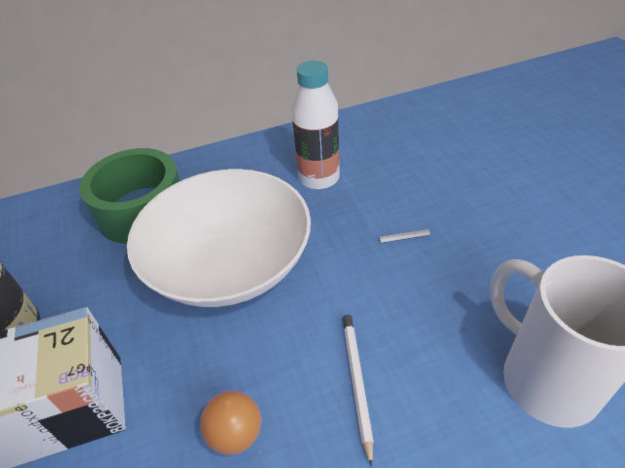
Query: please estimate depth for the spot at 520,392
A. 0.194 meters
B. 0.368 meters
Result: B
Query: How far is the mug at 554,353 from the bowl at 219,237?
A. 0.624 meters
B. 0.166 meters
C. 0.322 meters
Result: C
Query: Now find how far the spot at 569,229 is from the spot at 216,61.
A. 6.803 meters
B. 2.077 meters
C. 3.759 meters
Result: B
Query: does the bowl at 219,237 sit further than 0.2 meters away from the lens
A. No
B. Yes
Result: B
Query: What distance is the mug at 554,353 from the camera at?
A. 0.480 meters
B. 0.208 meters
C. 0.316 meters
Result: C
